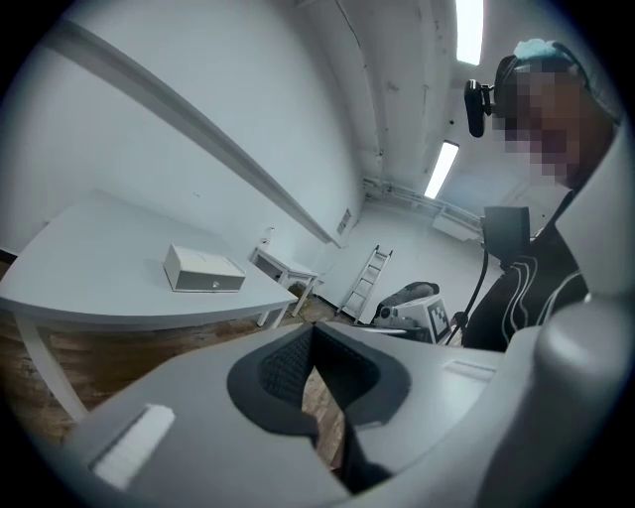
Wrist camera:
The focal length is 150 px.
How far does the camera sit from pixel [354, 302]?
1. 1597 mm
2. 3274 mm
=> 2.
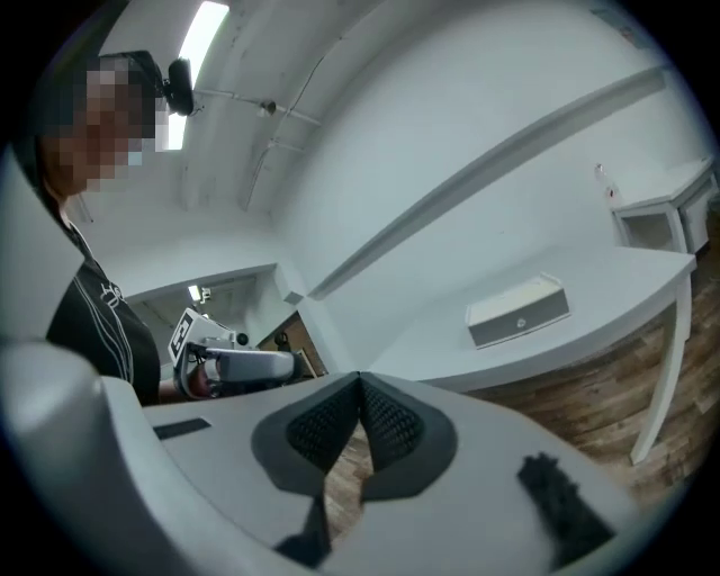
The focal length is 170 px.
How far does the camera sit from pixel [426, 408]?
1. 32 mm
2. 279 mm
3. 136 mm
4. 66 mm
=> 4.
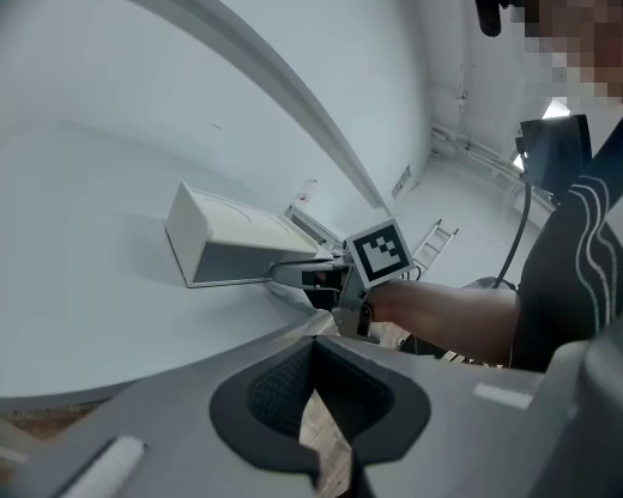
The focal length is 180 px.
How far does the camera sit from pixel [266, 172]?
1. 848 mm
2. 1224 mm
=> 2.
